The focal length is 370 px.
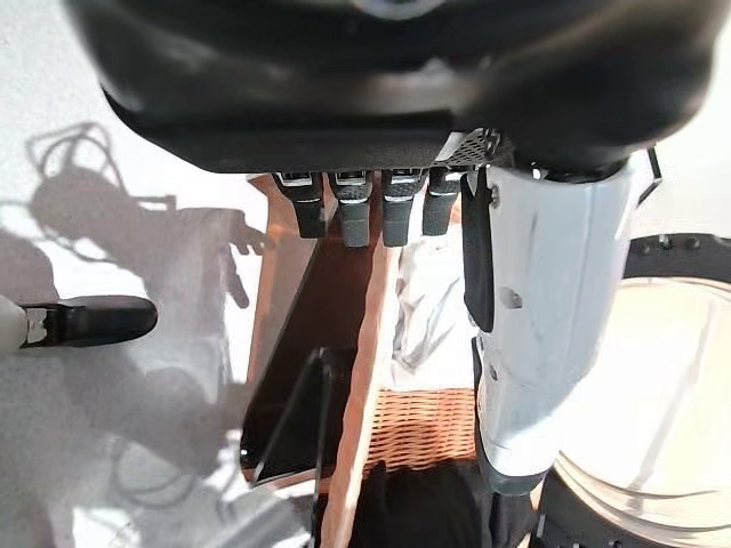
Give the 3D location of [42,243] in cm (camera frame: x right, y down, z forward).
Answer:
(-41.5, -3.0, 45.0)

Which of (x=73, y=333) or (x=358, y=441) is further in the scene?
(x=73, y=333)

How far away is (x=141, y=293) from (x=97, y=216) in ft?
0.377

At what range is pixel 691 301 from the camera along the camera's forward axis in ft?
1.402

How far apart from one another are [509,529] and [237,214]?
0.541 metres

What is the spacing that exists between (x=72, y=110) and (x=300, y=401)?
0.471 meters

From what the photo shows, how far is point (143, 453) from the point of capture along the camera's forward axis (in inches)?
20.05

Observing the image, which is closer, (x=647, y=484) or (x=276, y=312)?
(x=647, y=484)

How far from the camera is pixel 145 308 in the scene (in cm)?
49.4

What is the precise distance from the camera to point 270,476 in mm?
494

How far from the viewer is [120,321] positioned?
46.5 cm

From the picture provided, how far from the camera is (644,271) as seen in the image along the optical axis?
18.55 inches

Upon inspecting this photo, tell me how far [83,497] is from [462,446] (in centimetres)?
48.7

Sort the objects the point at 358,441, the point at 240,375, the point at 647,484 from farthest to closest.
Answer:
the point at 240,375
the point at 647,484
the point at 358,441

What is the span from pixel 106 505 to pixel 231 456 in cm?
16.1

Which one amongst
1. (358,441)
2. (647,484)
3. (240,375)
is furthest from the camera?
(240,375)

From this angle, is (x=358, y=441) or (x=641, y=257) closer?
(x=358, y=441)

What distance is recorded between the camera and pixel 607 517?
15.72 inches

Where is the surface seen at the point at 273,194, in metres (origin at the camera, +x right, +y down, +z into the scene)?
(-0.177, -0.123, 0.618)

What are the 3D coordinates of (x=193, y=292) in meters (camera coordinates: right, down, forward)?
(-0.277, 0.037, 0.549)

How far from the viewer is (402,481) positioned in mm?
339

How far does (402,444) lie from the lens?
0.359 m

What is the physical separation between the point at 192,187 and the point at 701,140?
1.919 meters
